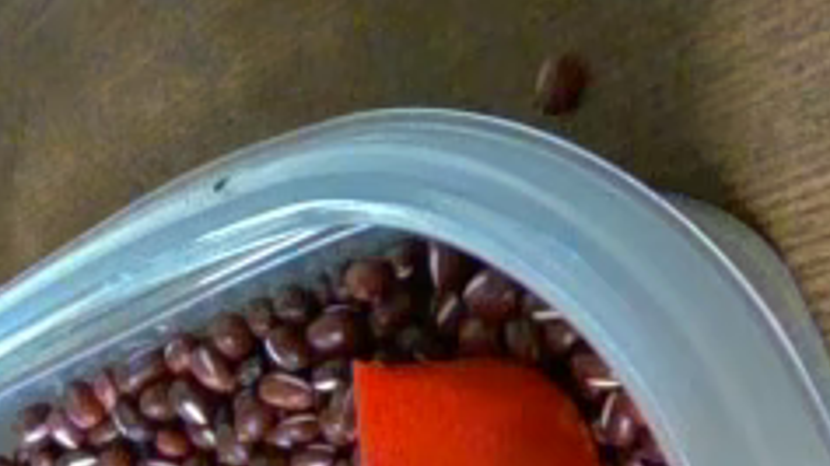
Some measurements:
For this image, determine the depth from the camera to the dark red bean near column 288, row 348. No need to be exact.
~160 mm.

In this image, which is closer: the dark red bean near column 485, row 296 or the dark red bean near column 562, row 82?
The dark red bean near column 485, row 296.

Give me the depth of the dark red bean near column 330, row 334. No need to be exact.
~156 mm.

